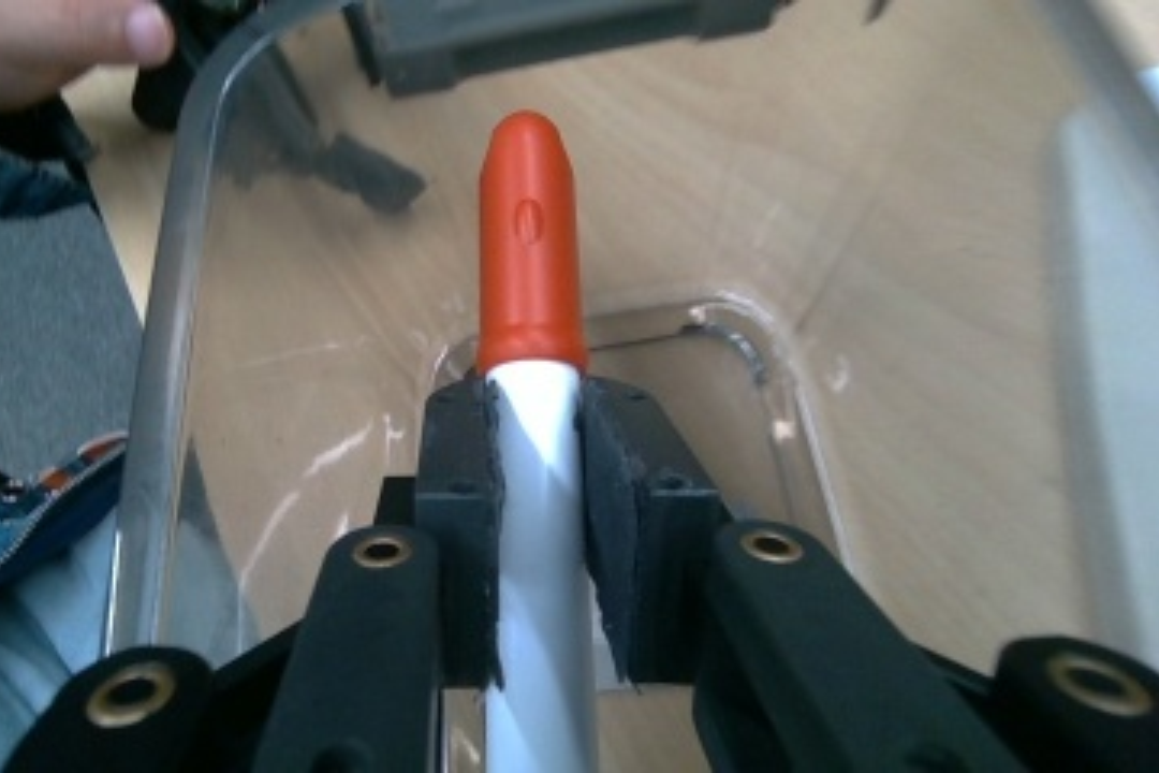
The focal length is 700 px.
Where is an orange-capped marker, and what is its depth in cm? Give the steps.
Position in the image: (529, 249)
Edge pixels: (481, 243), (574, 243)
Apparent size = 574 - 481 = 93 px
Real size ≈ 1.6 cm
Distance = focal length · real size / apparent size = 700 · 1.6 / 93 = 12.0 cm
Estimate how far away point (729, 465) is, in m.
0.221
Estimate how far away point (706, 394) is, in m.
0.231
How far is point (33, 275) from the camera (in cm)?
111.7
